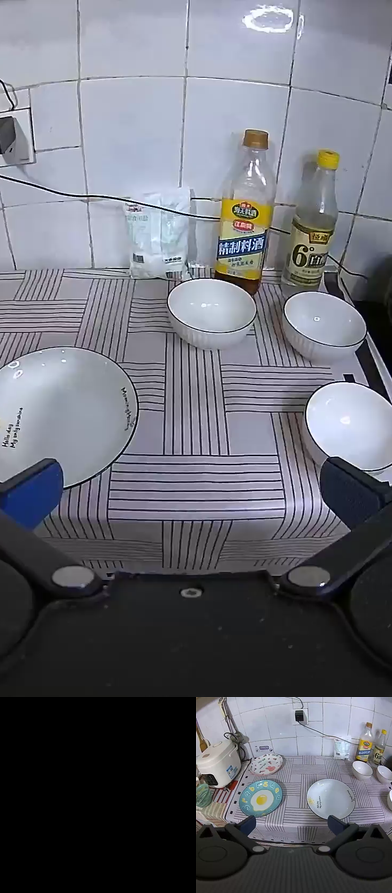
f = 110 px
### How much more remote from the camera is the pink-patterned plate @ 266,764 than the teal fried-egg plate @ 260,798? In centimetres, please.
15.3 cm

### What distance separates the rice cooker @ 219,764 from the camera? In centimetres, please.
44.9 cm

### What's the depth of the pale sun plate @ 331,799 in this frame? In centimetres, please.
45.3 cm

### Distance of the surface at 280,753 from the lens? In centimetres, please.
67.8 cm

### between the surface at 235,781 and the surface at 260,717 which is further from camera
the surface at 235,781

